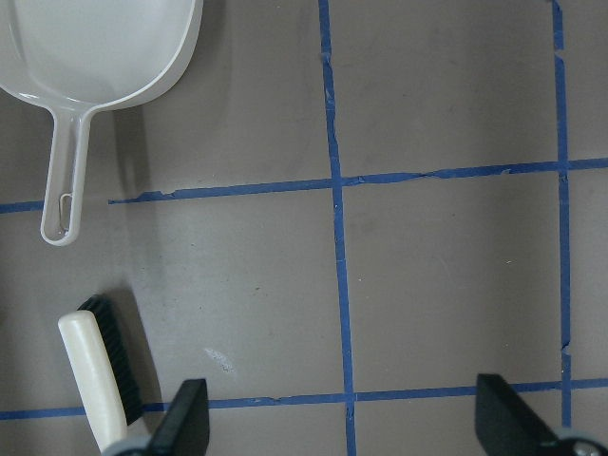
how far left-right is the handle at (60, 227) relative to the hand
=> The arm's lateral step to align the jaws with the handle at (60, 227) is 24.0 cm left.
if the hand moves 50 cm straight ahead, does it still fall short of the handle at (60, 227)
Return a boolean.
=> false
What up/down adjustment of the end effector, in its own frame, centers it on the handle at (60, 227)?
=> The gripper's vertical error to the handle at (60, 227), expressed in its own frame, is 3.0 cm up.
